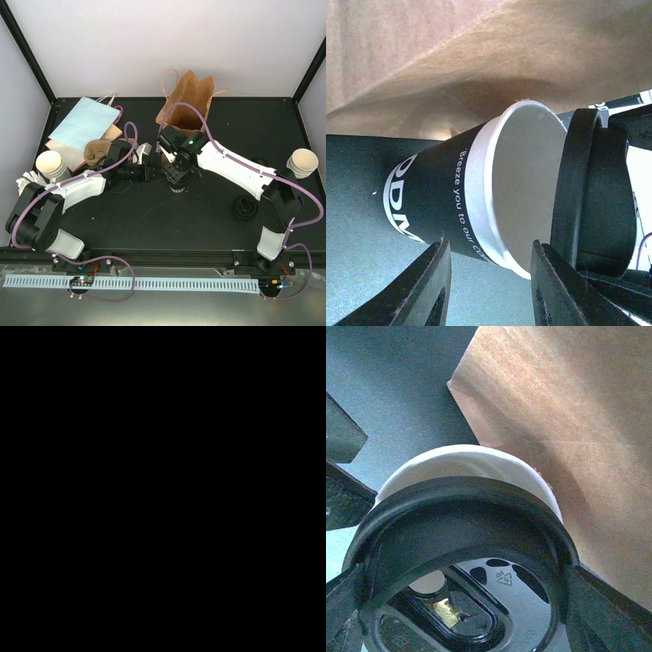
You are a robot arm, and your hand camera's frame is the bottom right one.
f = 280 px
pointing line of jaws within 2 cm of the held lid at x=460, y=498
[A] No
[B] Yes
[A] No
